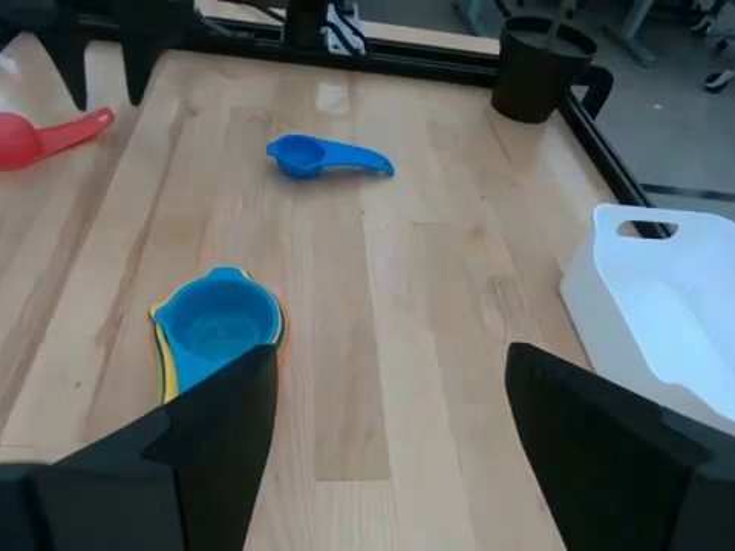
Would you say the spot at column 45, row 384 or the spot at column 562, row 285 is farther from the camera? The spot at column 562, row 285, it's more distant.
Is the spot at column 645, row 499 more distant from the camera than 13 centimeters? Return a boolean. false
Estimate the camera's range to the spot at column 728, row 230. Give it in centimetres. Its depth is about 43 centimeters.
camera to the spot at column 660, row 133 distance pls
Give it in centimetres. Roughly 255 centimeters.
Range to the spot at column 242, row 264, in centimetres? It's roughly 40 centimeters from the lens.
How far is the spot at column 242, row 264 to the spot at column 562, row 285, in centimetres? It's about 28 centimeters.
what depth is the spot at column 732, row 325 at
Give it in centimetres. The camera is 43 centimeters from the spot at column 732, row 325.
